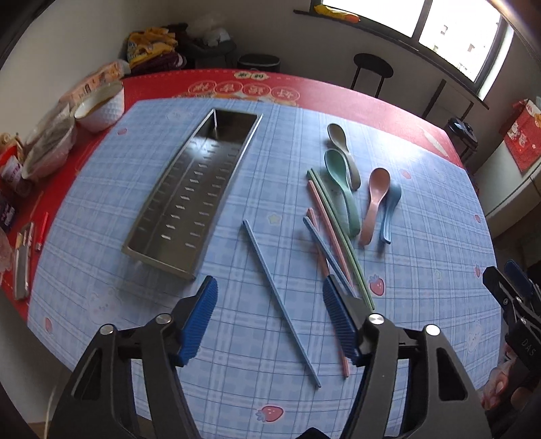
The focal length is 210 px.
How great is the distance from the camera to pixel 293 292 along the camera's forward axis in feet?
0.757

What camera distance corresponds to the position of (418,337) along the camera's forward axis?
2.41 inches

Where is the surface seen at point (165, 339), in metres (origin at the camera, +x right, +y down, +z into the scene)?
(-0.039, 0.043, 0.062)

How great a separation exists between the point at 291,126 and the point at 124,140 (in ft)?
1.138

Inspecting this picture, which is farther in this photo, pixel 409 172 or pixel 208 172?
pixel 409 172

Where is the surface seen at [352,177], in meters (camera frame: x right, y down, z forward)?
(0.132, -0.074, 0.305)

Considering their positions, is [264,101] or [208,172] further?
[264,101]

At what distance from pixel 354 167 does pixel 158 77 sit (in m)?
0.654

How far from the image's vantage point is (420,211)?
307 mm

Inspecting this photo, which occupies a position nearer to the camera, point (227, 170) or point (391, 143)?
point (227, 170)

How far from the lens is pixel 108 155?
0.310 m

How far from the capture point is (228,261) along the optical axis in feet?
0.793

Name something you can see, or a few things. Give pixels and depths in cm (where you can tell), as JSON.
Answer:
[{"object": "perforated metal tray", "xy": [176, 216], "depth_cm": 26.2}, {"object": "white bowl", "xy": [101, 108]}, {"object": "single blue chopstick", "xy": [280, 301], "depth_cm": 22.0}]

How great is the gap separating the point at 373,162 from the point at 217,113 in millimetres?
302

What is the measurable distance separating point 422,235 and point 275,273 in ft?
0.851

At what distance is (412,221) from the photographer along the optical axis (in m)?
0.294

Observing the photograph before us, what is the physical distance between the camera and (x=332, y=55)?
87.7cm

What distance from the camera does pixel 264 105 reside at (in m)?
0.403
